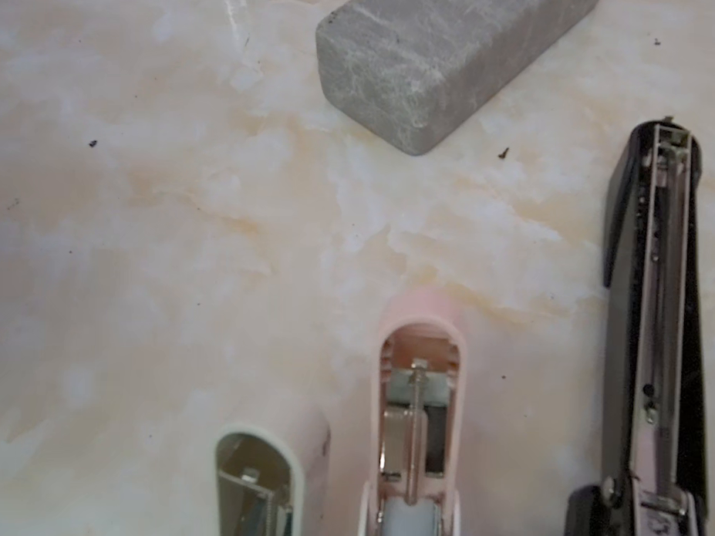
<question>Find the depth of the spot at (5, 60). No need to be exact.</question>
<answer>~30 centimetres.</answer>
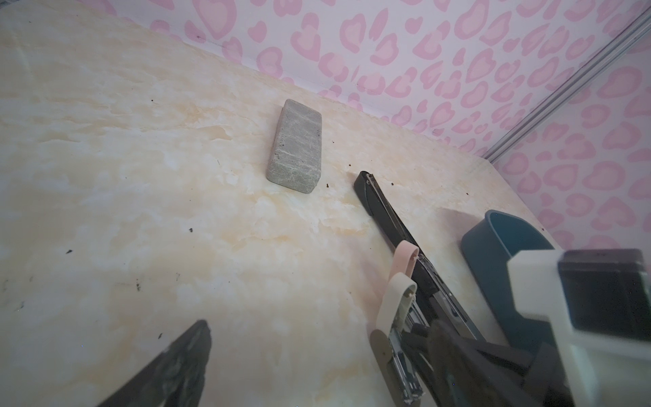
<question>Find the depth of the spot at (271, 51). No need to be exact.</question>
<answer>~48 centimetres.</answer>
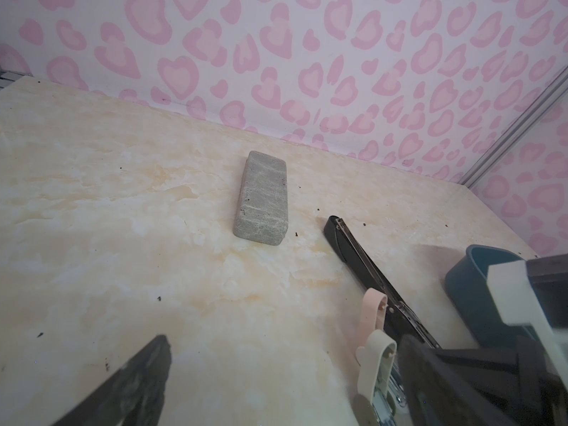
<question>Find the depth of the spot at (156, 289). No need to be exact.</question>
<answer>~23 centimetres.</answer>
